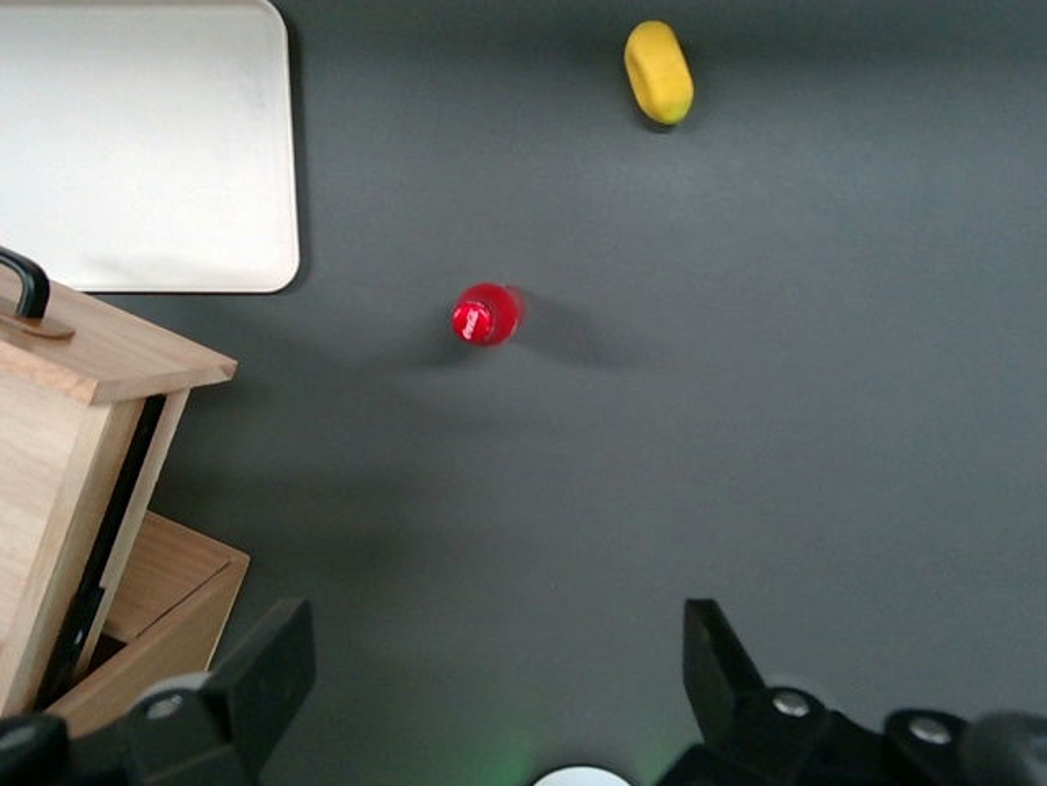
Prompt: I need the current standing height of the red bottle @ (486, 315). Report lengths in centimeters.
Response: Approximately 18.3 centimeters

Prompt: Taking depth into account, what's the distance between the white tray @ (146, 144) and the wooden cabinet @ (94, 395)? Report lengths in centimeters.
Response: Approximately 37.7 centimeters

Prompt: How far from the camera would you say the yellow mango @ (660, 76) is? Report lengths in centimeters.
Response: Approximately 52.4 centimeters

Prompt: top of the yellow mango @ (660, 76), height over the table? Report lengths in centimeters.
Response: Approximately 5.8 centimeters

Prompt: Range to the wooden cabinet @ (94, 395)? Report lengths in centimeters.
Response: Approximately 33.6 centimeters

